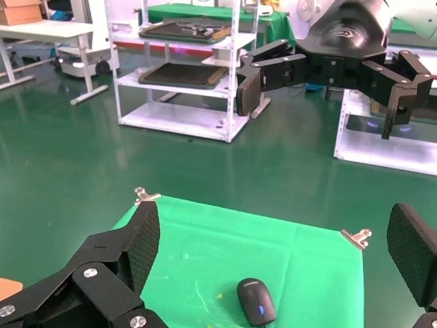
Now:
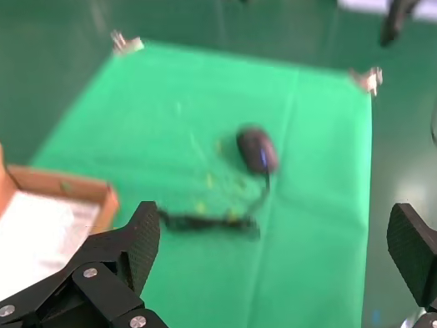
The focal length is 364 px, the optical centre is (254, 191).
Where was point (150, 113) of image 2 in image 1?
[161, 261]
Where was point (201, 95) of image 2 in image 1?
[208, 246]
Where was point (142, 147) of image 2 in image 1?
[150, 293]
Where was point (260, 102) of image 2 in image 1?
[261, 254]
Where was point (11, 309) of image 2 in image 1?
on the gripper
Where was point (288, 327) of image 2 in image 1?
out of view
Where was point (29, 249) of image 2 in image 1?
out of view
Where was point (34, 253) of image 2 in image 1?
out of view
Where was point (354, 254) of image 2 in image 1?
out of view
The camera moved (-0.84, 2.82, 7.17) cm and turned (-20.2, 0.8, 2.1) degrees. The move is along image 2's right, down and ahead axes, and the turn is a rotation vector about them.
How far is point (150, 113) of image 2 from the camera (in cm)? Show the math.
Match in image 1: (161, 261)
Lens distortion: small
Corrected for the turn = (161, 261) rotated by (20.2, -0.8, -2.1) degrees = (156, 135)
Shift in y = 135 - 113 = 22 px
Pixels from centre = 135 - 191 = -56 px
Depth = (focal length * move down - pixels from centre * move ahead) / shift = (364 * 2.82 - (-56) * 7.17) / 22 = (1026.48 - (-401.52)) / 22 = 1428 / 22 = 64.9 cm
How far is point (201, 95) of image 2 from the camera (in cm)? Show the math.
Match in image 1: (208, 246)
Lens distortion: small
Corrected for the turn = (208, 246) rotated by (20.2, -0.8, -2.1) degrees = (202, 118)
Shift in y = 118 - 95 = 23 px
Pixels from centre = 118 - 191 = -73 px
Depth = (focal length * move down - pixels from centre * move ahead) / shift = (364 * 2.82 - (-73) * 7.17) / 23 = (1026.48 - (-523.41)) / 23 = 1549.89 / 23 = 67.4 cm
